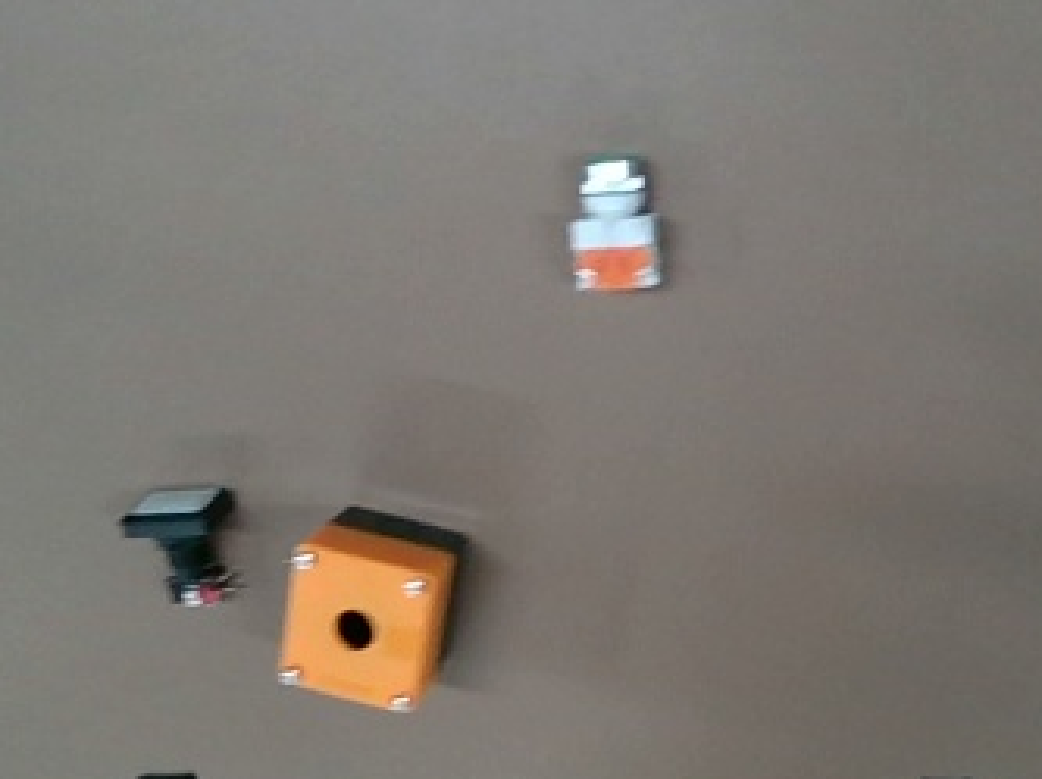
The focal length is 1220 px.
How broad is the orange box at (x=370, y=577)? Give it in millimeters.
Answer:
around 79mm
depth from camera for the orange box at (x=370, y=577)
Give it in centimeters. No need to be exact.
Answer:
around 60cm
